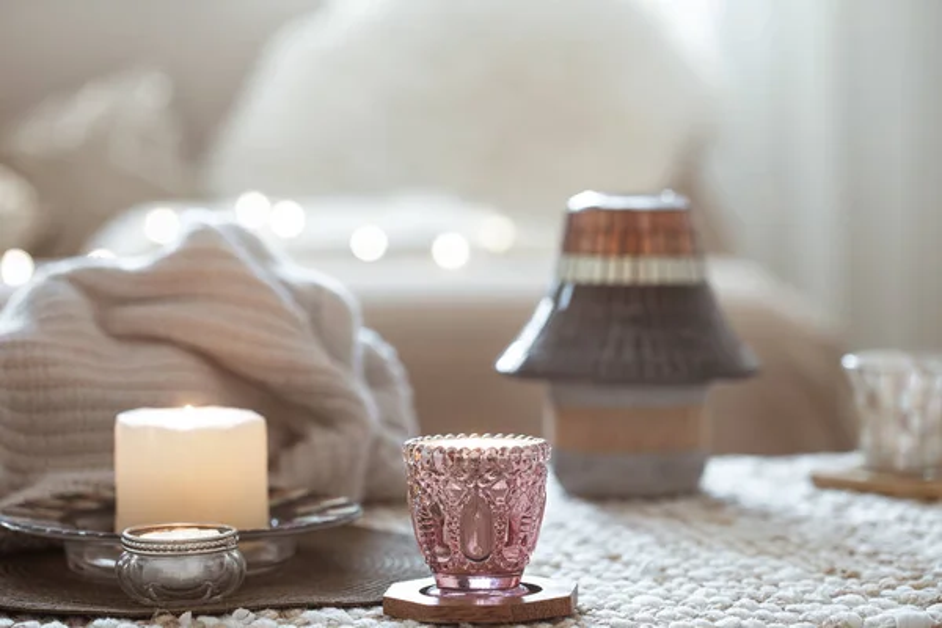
nearest to cam (the striped decorative lamp at (628, 349)|the glass votive holder at (476, 507)) - The glass votive holder.
nearest to cam (the spot at (683, 399)|the wooden coaster at (481, 606)) - The wooden coaster at (481, 606).
nearest to cam (the white pillar candle at (192, 467)|the spot at (876, 456)) - The white pillar candle at (192, 467).
nearest to cam (the spot at (633, 208)|the spot at (493, 490)) - The spot at (493, 490).
